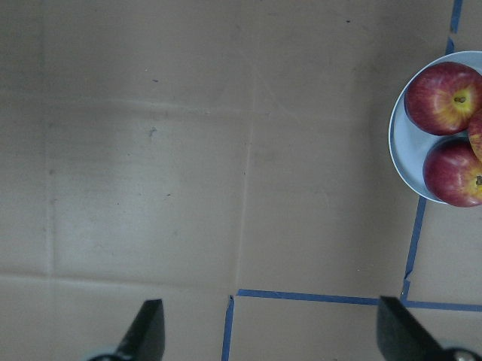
Input: how far forward along the gripper's axis is the plate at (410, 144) relative to the finger tips
Report lengths in cm. Roughly is fine. Reply in plain English.
Output: The approach-axis offset between the TCP and the plate is 29 cm.
Input: Tell me whether the jaws would still fall short of the apple at (442, 98) once pushed 10 cm along their axis.
Output: yes
Input: What move in the plane at right angles to the fingers makes the tool tip face the plate head-on? Report lengths in cm. Roughly is fine. Reply in plain English.
Output: Centering the claw on the plate means moving it 20 cm to the right and 7 cm up.
Input: Sideways, where's the apple at (442, 98) compared to the fingertips? Report lengths in cm. Roughly is fine. Reply in plain English.
Output: With respect to the gripper tips, the lateral displacement of the apple at (442, 98) is 19 cm to the right.
